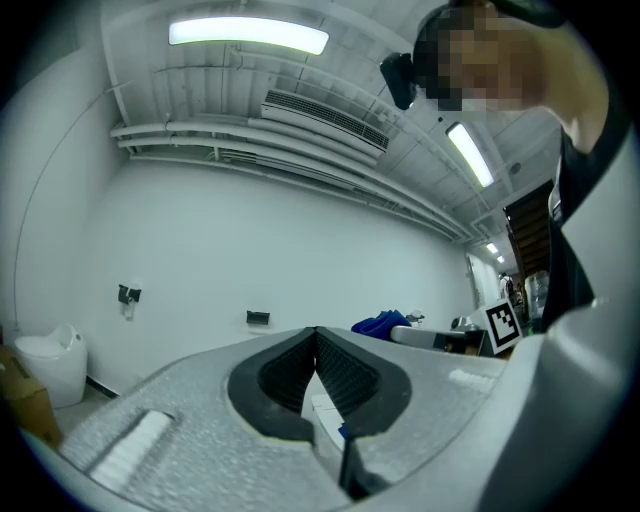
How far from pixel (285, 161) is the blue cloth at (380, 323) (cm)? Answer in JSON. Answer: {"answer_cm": 177}
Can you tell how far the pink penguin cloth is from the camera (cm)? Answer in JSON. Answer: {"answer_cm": null}
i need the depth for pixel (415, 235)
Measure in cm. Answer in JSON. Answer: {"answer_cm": 228}
